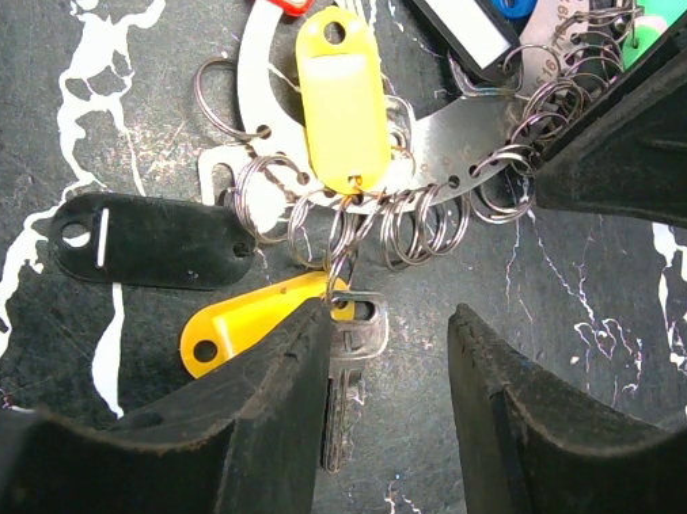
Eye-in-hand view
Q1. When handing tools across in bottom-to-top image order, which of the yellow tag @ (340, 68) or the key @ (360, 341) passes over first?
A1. The key.

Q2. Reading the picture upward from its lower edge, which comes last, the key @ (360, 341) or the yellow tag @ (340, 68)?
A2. The yellow tag.

